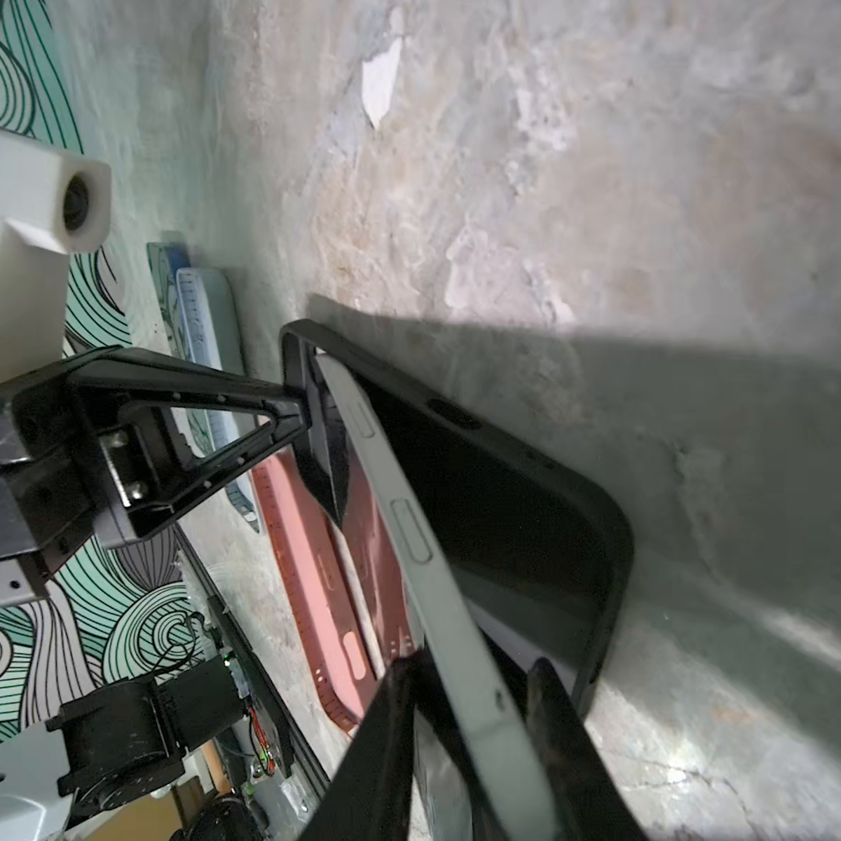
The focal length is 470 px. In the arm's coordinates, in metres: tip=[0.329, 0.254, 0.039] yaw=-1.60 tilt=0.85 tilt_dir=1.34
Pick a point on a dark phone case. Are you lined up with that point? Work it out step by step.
Dark phone case: pixel (530, 527)
Going straight down, the gripper lands at: (546, 617)
Offset right in the picture ≈ -0.005 m
Offset up in the picture ≈ 0.021 m
Picture right, in the arm's axes = (cos(yaw), sin(yaw)) = (cos(-1.60), sin(-1.60)) = (-0.029, -1.000)
Picture up, in the arm's axes = (-sin(yaw), cos(yaw)) = (1.000, -0.029)
Move = offset right × picture right + offset up × picture up = -0.005 × (-0.029, -1.000) + 0.021 × (1.000, -0.029) = (0.021, 0.004) m
Goal = tip + move = (0.329, 0.254) + (0.021, 0.004) = (0.350, 0.258) m
Distance to move = √(0.021² + 0.004²) = 0.021 m
Lined up (within 0.02 m)? 0.021 ≥ 0.02, so no
